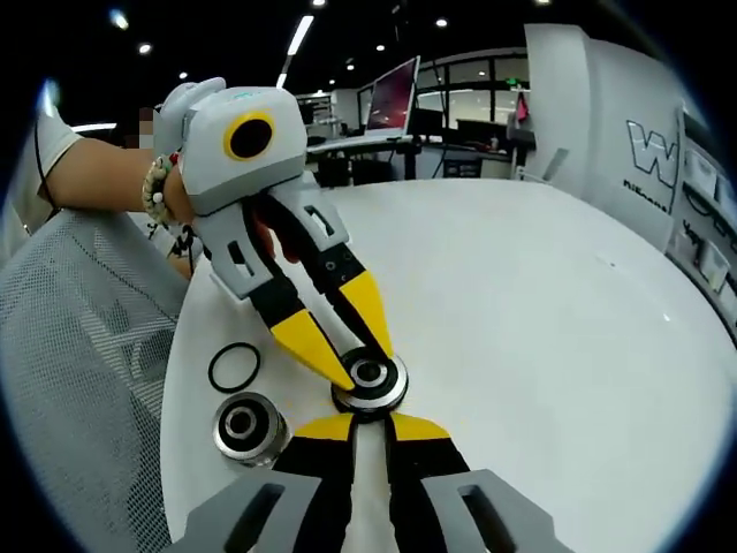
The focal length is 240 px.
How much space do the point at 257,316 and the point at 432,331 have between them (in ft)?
0.468

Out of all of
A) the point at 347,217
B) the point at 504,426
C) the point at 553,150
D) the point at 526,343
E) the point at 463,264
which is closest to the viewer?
the point at 504,426

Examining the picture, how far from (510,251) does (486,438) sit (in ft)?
0.758

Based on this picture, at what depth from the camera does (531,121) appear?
1.370 metres

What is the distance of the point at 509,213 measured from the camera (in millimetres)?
376

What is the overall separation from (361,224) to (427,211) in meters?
0.116

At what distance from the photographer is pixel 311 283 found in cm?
22.2

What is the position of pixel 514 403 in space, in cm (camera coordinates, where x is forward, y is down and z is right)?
(12.0, 6.7, 8.7)

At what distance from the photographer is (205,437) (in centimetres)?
10.5

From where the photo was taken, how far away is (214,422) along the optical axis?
10.0 centimetres

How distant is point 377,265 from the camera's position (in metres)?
0.243

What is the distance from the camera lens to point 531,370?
13.6 cm

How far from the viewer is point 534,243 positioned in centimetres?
28.4

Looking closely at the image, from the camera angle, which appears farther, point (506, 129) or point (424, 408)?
point (506, 129)

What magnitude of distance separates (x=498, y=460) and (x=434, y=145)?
2.071m

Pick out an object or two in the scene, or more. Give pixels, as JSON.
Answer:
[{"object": "black rubber ring", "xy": [212, 373]}]

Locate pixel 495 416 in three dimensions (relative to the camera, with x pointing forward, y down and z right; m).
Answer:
(0.116, 0.071, 0.072)

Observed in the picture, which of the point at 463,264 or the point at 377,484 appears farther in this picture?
the point at 463,264
